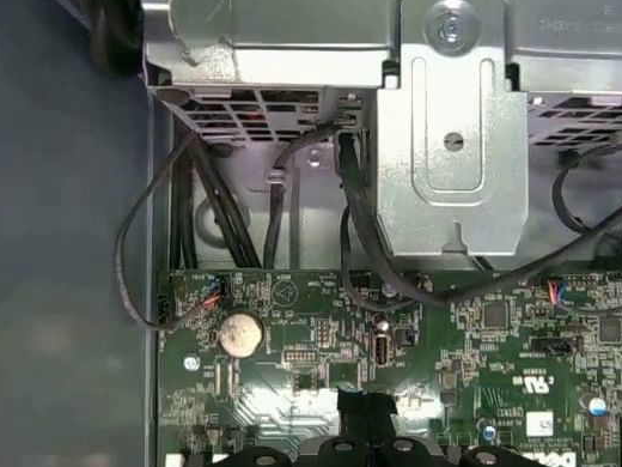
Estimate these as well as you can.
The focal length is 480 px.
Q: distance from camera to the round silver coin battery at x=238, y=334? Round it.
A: 22 cm.
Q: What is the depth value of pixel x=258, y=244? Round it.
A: 25 cm.
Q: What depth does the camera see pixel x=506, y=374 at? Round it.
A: 23 cm.
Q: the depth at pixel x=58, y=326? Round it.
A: 15 cm.
